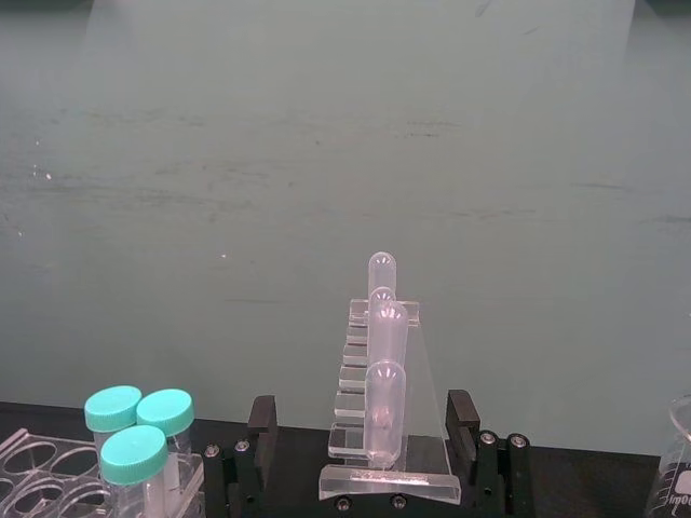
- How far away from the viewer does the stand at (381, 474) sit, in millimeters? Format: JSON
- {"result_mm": 135}
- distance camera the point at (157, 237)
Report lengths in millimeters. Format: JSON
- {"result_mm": 780}
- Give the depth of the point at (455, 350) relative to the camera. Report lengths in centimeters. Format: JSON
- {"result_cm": 79.4}
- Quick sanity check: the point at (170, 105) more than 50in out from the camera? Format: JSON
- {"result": false}
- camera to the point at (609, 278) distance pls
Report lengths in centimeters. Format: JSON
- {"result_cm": 71.3}
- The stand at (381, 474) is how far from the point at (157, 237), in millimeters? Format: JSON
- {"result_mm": 745}
